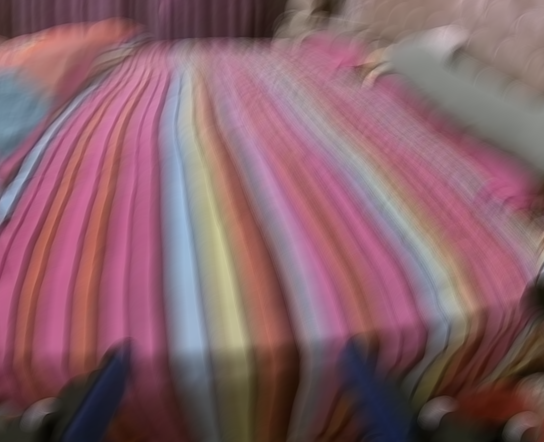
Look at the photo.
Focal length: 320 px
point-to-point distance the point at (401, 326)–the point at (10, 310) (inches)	16.1
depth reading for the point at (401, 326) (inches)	11.9
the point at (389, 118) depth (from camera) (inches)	30.8
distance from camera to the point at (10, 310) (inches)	9.6
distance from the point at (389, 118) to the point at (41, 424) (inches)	34.6
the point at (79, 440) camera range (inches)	2.2
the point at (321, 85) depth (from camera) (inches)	36.7
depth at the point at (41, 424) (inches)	2.1
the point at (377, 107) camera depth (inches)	32.9
